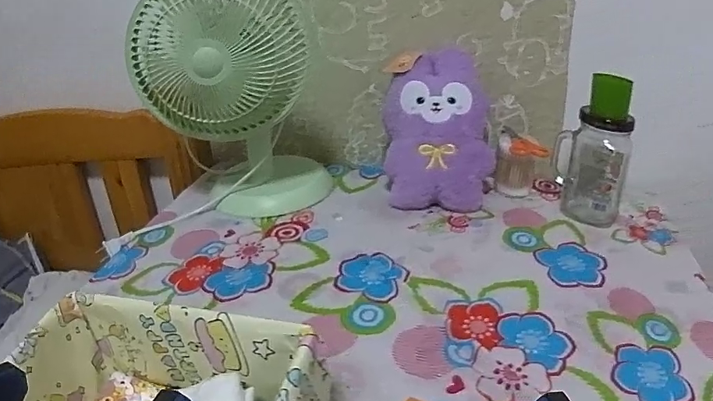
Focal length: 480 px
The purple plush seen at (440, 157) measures 12 centimetres across.
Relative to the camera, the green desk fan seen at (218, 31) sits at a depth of 44 centimetres.
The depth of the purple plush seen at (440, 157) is 57 centimetres.
